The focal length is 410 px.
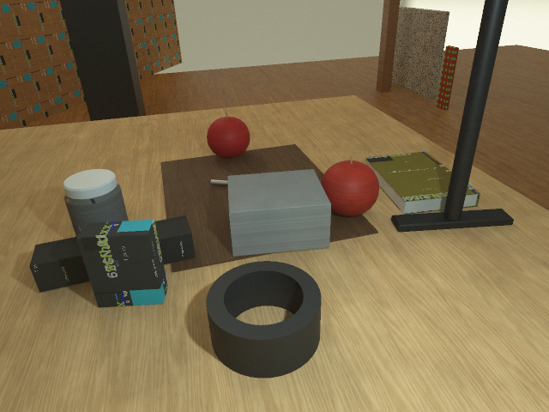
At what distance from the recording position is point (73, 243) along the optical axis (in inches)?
19.34

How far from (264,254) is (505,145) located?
241.2 centimetres

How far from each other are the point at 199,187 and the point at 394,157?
34.8cm

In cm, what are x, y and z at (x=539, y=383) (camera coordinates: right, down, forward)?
(22.7, 15.2, 35.4)

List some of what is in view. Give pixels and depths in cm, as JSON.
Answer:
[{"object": "box", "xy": [278, 212], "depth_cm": 49.8}, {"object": "book", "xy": [416, 182], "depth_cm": 64.6}, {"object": "jar", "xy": [93, 198], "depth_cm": 50.5}]

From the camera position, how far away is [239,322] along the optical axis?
36.1cm

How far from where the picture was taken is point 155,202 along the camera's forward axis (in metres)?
0.66

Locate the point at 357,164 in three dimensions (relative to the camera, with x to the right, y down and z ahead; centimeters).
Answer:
(11.6, -5.8, 57.5)

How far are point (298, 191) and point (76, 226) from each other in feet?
0.94

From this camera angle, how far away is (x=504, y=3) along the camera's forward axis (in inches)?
17.15

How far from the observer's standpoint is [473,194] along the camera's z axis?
608mm

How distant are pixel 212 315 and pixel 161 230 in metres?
0.18

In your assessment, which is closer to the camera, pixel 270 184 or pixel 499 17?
pixel 499 17

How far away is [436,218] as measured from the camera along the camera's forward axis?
0.57 meters

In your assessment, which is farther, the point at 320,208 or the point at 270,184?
the point at 270,184

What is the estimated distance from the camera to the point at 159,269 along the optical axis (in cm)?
44.6

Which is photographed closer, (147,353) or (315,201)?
(147,353)

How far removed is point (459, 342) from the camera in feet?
1.29
